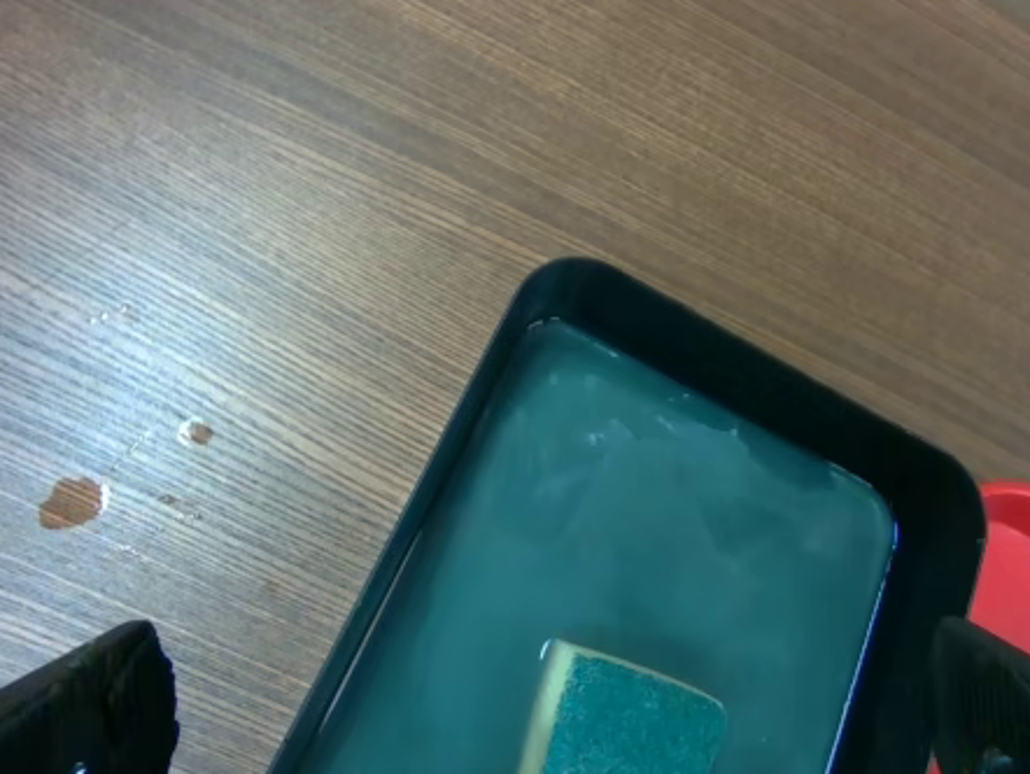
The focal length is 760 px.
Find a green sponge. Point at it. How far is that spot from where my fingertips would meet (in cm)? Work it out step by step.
Where the fingertips would meet: at (541, 662), depth ≈ 9.5 cm
Green sponge: at (628, 728), depth ≈ 23.0 cm
Forward = object depth - fingertip depth = 23.0 - 9.5 = 13.5 cm
Right of the fingertips ≈ 2.5 cm
Down from the fingertips ≈ 6.8 cm
Distance = √(forward² + right² + down²) = √(13.5² + 2.5² + 6.8²) = 15.3 cm
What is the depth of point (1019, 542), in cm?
31.2
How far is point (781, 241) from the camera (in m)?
0.327
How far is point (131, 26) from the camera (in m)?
0.282
